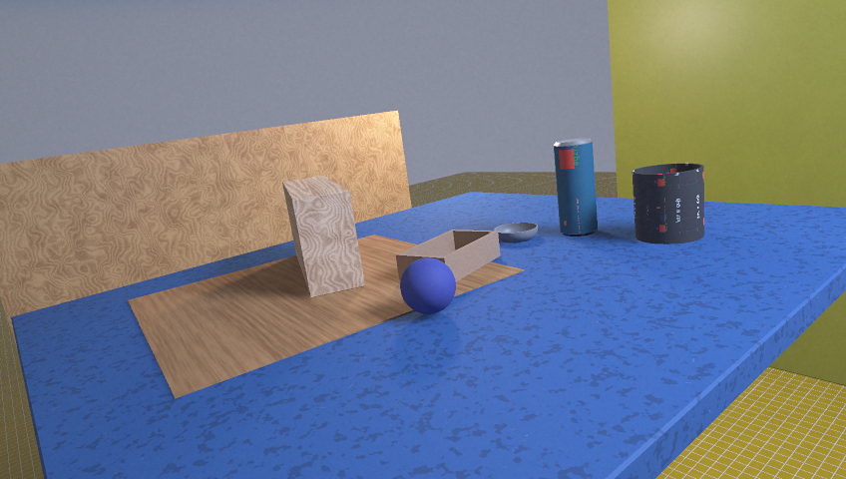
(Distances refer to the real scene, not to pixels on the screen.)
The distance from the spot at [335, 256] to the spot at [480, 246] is 18.0cm.
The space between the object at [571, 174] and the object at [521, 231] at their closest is 3.1cm.
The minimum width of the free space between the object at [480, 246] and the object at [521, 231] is 5.8cm.
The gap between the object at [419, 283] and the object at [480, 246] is 5.0cm.
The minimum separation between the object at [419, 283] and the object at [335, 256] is 11.5cm.
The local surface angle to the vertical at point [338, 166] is 0°.
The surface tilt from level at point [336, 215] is 90°.
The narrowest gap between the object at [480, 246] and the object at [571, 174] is 12.0cm.
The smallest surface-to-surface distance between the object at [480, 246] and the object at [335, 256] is 4.3cm.
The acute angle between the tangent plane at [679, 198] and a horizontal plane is 90°.
